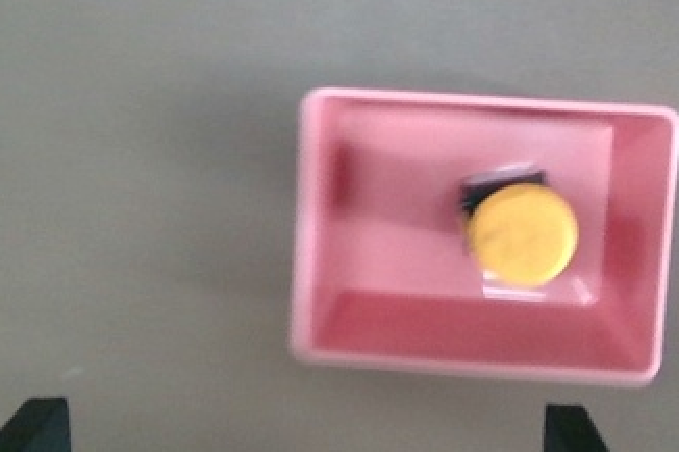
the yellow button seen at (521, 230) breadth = 4 cm
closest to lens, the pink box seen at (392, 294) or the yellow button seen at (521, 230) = the yellow button
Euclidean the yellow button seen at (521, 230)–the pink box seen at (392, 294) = 11 cm
